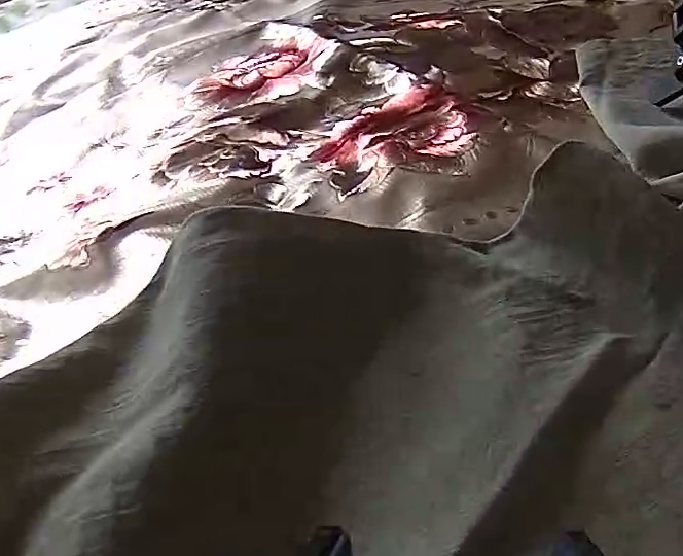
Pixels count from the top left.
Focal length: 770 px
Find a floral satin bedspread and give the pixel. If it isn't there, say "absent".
(33,169)
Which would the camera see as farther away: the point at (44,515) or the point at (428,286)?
Farther: the point at (428,286)
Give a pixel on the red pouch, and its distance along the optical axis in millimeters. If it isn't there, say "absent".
absent
